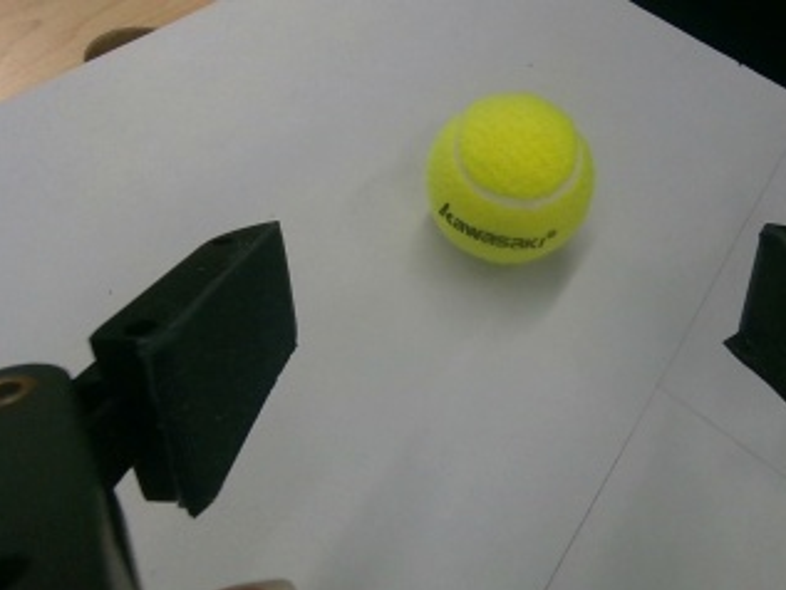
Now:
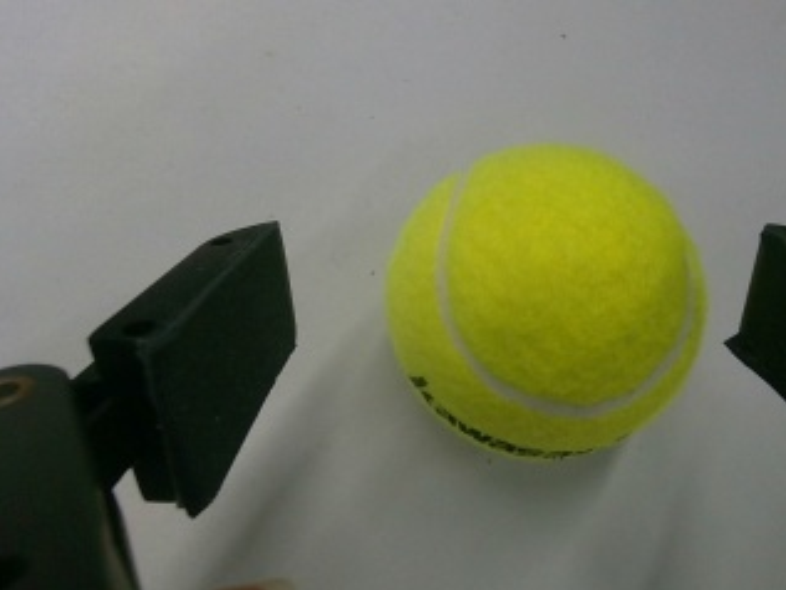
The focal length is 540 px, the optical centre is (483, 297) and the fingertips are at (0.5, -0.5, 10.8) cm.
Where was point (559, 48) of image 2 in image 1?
[527, 72]
